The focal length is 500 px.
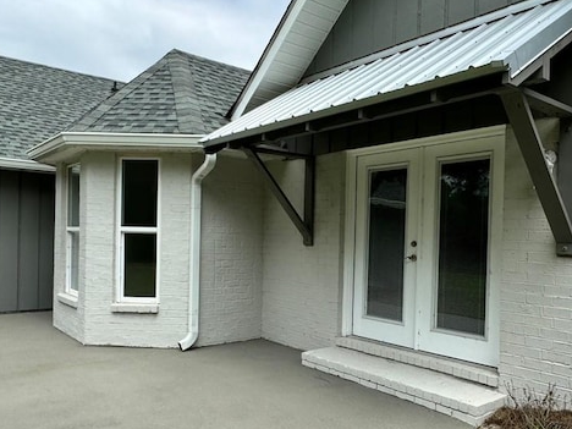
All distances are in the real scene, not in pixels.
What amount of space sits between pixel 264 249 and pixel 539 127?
414cm

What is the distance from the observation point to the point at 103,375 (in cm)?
523

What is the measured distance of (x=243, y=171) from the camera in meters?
7.08

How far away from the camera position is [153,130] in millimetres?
6389

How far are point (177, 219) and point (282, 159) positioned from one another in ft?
5.42

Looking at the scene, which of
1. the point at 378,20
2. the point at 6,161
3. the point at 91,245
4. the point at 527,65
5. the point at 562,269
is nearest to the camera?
the point at 527,65

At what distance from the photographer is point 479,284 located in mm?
4624

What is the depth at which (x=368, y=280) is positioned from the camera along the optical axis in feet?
19.0

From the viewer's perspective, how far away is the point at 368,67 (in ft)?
17.3

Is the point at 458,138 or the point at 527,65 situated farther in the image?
the point at 458,138

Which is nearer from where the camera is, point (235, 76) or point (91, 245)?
point (91, 245)

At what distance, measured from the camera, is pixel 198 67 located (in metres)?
8.50

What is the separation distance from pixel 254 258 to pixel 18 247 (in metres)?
4.84

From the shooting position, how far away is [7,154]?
8.83 m

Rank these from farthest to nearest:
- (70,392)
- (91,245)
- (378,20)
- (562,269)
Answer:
(91,245)
(378,20)
(70,392)
(562,269)

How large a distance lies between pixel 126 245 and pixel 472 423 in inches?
189

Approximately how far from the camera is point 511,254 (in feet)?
13.7

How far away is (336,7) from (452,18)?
1653mm

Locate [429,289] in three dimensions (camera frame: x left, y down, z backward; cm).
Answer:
(-148, 77, -502)

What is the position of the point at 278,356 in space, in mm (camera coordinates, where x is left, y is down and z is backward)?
(94, 1750, -6084)

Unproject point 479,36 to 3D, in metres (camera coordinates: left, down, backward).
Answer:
(-1.61, -1.47, -4.10)

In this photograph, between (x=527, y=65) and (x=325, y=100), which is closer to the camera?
(x=527, y=65)

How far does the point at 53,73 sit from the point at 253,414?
36.2 ft
